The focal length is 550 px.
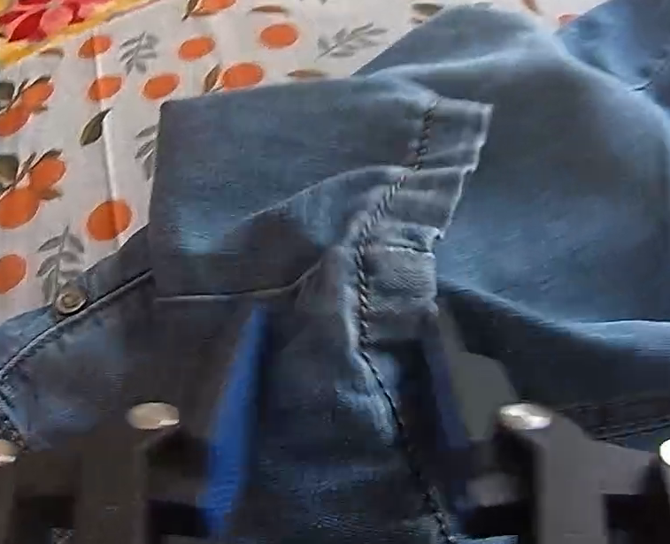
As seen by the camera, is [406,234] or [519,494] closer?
[519,494]

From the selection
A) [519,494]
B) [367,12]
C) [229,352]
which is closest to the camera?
[519,494]

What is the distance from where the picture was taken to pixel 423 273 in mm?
112

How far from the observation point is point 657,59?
0.22 meters

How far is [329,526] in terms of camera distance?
10.1 centimetres

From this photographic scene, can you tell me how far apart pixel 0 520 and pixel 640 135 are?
182 millimetres

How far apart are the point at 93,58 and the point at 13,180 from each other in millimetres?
87

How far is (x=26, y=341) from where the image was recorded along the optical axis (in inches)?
5.18

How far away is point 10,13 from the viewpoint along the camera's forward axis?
2.540 ft

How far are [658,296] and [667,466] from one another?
0.09 metres

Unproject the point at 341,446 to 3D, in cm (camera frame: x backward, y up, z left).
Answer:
(-10.1, -3.4, -0.1)

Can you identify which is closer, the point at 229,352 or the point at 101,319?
the point at 229,352

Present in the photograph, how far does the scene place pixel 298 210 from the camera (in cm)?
12.1

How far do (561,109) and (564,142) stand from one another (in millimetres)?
11

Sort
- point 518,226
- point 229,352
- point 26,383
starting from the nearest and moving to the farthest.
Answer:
point 229,352
point 26,383
point 518,226

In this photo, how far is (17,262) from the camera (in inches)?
8.09

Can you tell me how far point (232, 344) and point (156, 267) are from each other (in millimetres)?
42

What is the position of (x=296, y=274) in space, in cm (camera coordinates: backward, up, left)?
(-11.8, -0.1, 0.8)

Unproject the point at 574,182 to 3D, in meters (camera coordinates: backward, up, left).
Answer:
(-0.150, 0.025, -0.071)

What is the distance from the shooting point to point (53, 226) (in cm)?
21.3

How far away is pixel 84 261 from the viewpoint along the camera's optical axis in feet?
0.67

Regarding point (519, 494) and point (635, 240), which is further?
point (635, 240)

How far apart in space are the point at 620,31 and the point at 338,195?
0.21 meters
